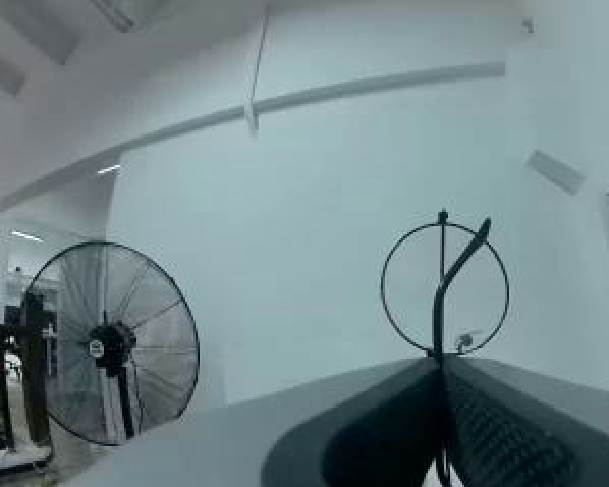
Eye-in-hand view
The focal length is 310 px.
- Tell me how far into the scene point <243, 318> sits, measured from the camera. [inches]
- Roughly 57.6 inches.
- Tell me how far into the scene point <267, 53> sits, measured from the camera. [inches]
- Roughly 71.5 inches.
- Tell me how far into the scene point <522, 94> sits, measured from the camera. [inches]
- Roughly 42.0 inches.
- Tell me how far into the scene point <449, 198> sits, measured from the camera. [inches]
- Roughly 45.7 inches.
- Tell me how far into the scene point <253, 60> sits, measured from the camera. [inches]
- Roughly 72.9 inches.
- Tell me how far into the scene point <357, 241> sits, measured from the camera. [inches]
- Roughly 51.0 inches.
